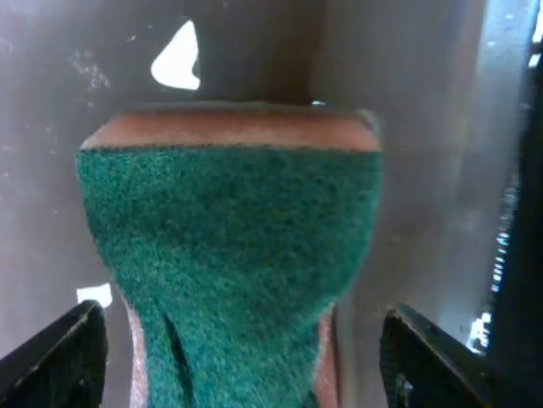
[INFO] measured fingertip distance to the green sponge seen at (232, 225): 0.026m.
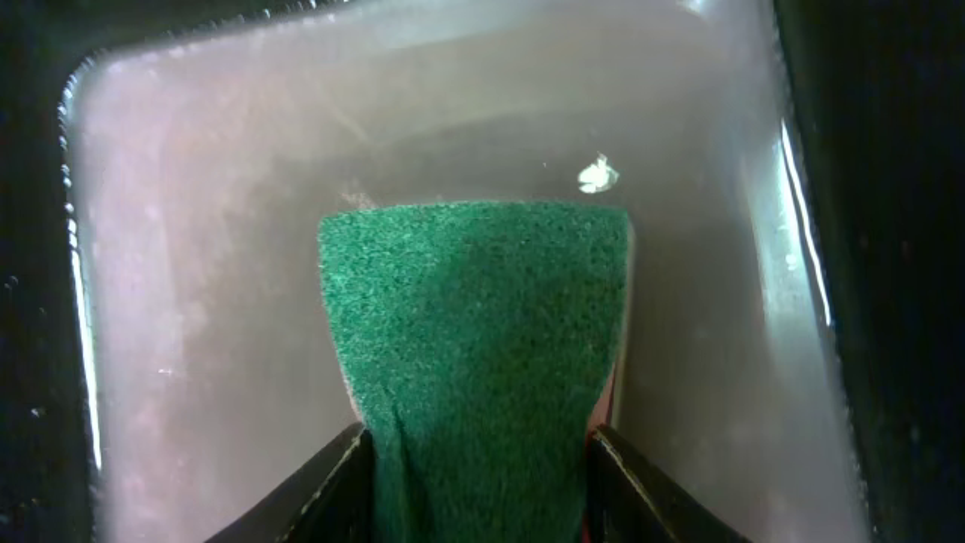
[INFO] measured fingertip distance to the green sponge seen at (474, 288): 0.033m.
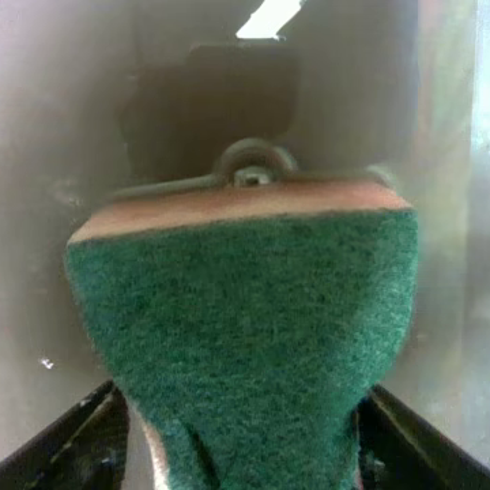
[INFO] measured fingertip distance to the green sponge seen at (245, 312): 0.035m.
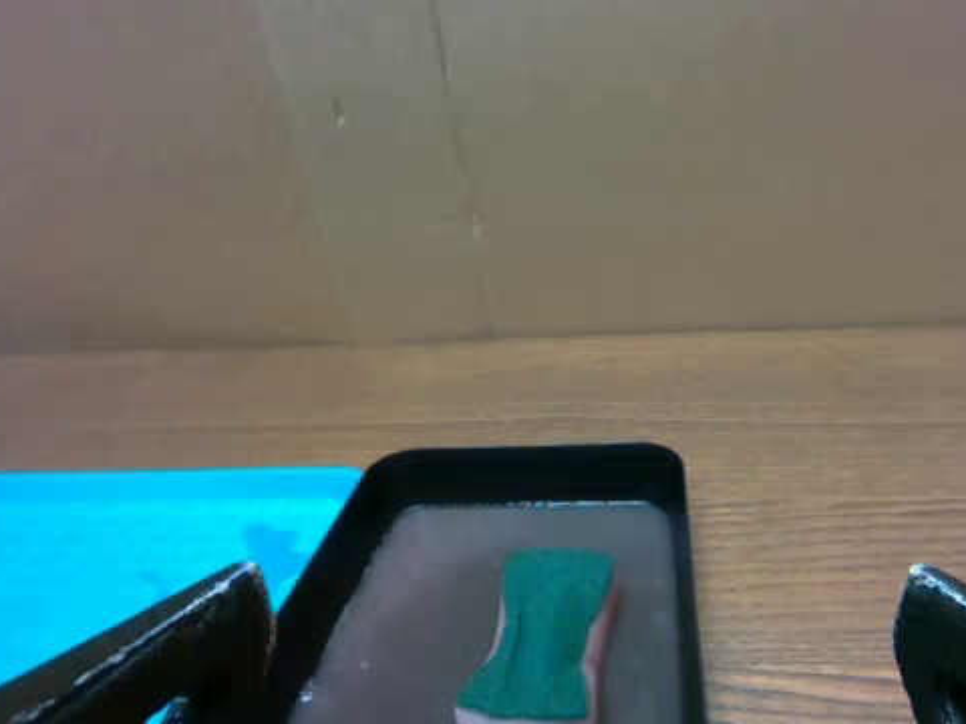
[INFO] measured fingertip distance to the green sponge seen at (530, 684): 0.194m.
